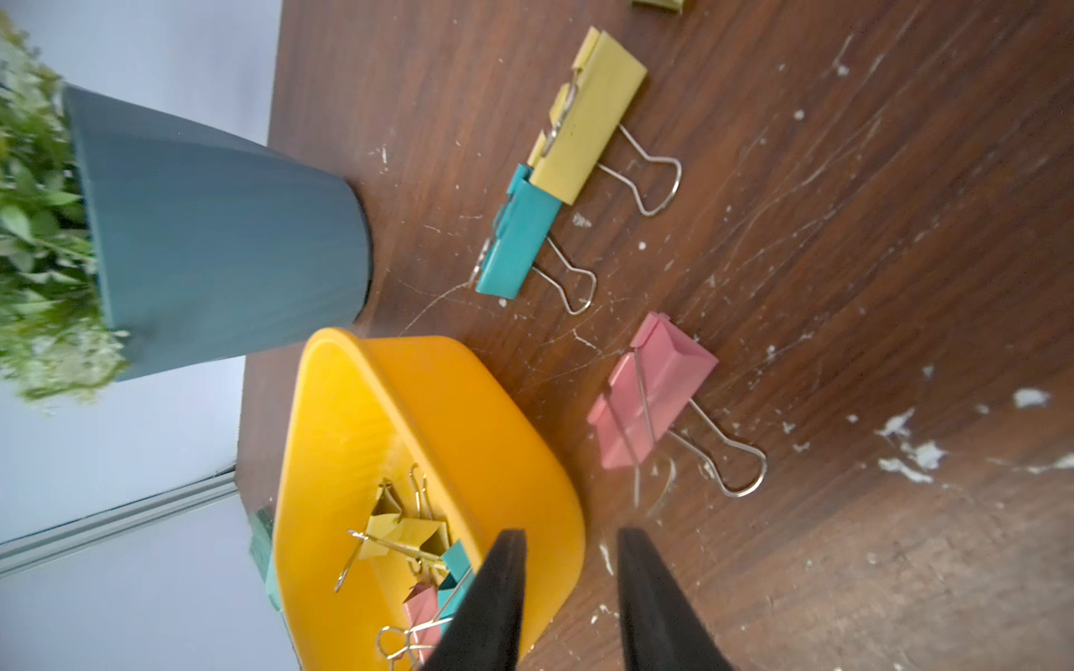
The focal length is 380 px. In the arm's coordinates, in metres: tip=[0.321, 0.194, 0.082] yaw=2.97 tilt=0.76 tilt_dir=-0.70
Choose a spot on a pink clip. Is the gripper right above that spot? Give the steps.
Pink clip: pixel (677, 362)
Spot straight below the gripper: (668, 462)
Gap right in the picture ~ 0.008 m
Gap up in the picture ~ 0.041 m
Picture right, in the arm's axes = (cos(yaw), sin(yaw)) = (cos(2.97), sin(2.97)) = (-0.985, 0.171)
Picture up, in the arm's axes = (-sin(yaw), cos(yaw)) = (-0.171, -0.985)
Move = gap right * picture right + gap up * picture up = 0.008 * (-0.985, 0.171) + 0.041 * (-0.171, -0.985) = (-0.015, -0.039) m
Goal = tip + move = (0.321, 0.194) + (-0.015, -0.039) = (0.306, 0.155) m
Distance to move = sqrt((-0.015)**2 + (-0.039)**2) = 0.042 m
Lined up (within 0.02 m)? 0.042 >= 0.02, so no
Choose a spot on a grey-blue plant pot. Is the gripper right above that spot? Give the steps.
Grey-blue plant pot: pixel (232, 234)
Spot straight below the gripper: (668, 462)
Gap right in the picture ~ -0.194 m
Gap up in the picture ~ 0.088 m
Picture right, in the arm's axes = (cos(yaw), sin(yaw)) = (cos(2.97), sin(2.97)) = (-0.985, 0.171)
Picture up, in the arm's axes = (-sin(yaw), cos(yaw)) = (-0.171, -0.985)
Move = gap right * picture right + gap up * picture up = -0.194 * (-0.985, 0.171) + 0.088 * (-0.171, -0.985) = (0.176, -0.120) m
Goal = tip + move = (0.321, 0.194) + (0.176, -0.120) = (0.497, 0.074) m
Distance to move = sqrt(0.176**2 + (-0.120)**2) = 0.213 m
Lined up (within 0.02 m)? 0.213 >= 0.02, so no
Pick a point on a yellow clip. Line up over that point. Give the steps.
Yellow clip: pixel (594, 99)
Spot straight below the gripper: (668, 462)
Gap right in the picture ~ -0.025 m
Gap up in the picture ~ 0.127 m
Picture right, in the arm's axes = (cos(yaw), sin(yaw)) = (cos(2.97), sin(2.97)) = (-0.985, 0.171)
Picture up, in the arm's axes = (-sin(yaw), cos(yaw)) = (-0.171, -0.985)
Move = gap right * picture right + gap up * picture up = -0.025 * (-0.985, 0.171) + 0.127 * (-0.171, -0.985) = (0.003, -0.129) m
Goal = tip + move = (0.321, 0.194) + (0.003, -0.129) = (0.324, 0.065) m
Distance to move = sqrt(0.003**2 + (-0.129)**2) = 0.129 m
Lined up already (within 0.02 m)? 0.129 >= 0.02, so no
